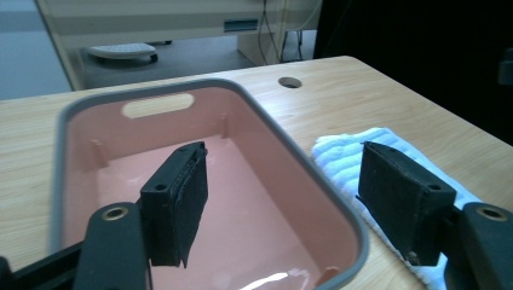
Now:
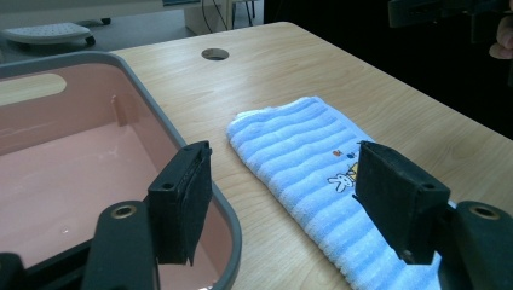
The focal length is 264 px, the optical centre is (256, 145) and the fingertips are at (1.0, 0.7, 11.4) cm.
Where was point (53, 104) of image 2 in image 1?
[180, 117]
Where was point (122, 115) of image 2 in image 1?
[227, 129]
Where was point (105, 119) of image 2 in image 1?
[211, 131]
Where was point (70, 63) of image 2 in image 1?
[200, 86]
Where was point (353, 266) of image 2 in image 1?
[437, 277]
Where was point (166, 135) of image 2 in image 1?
[286, 150]
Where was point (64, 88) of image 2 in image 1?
[190, 105]
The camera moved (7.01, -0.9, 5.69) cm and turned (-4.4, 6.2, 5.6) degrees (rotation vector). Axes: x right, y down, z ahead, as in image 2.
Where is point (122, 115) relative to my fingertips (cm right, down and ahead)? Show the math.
Match in image 1: (227, 129)
Lens distortion: small
Without the rotation = (227, 129) rotated by (4.4, -6.2, -5.6) degrees = (195, 112)
Disparity in x = 195 - 122 = 73 px
Pixels from centre = 195 - 256 = -61 px
Depth = (focal length × move right - pixels from centre × move ahead) / disparity = (264 × 7.01 - (-61) × 5.69) / 73 = (1850.64 - (-347.09)) / 73 = 2197.73 / 73 = 30.1 cm
Right of the camera = (x - centre x) × depth / focal length = (122 - 256) × 30.1 / 264 = -15.3 cm
Down from the camera = (y - centre y) × depth / focal length = (115 - 145) × 30.1 / 264 = -3.4 cm
Offset = (right, down, depth) - fingertips = (-15.3, -3.4, 30.1) - (1.0, 0.7, 11.4) = (-16.3, -4.1, 18.7) cm
Is that point where the fingertips would close? no
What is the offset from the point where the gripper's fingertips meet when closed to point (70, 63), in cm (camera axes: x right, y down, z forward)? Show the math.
Match in image 1: (200, 86)
Lens distortion: small
Without the rotation = (200, 86) rotated by (4.4, -6.2, -5.6) degrees = (161, 70)
Disparity in x = 161 - 70 = 91 px
Pixels from centre = 161 - 256 = -95 px
Depth = (focal length × move right - pixels from centre × move ahead) / disparity = (264 × 7.01 - (-95) × 5.69) / 91 = (1850.64 - (-540.55)) / 91 = 2391.19 / 91 = 26.3 cm
Right of the camera ≈ -18.8 cm
Down from the camera ≈ -8.3 cm
Offset = (right, down, depth) - fingertips = (-18.8, -8.3, 26.3) - (1.0, 0.7, 11.4) = (-19.8, -9.0, 14.9) cm
Is that point where the fingertips would close? no
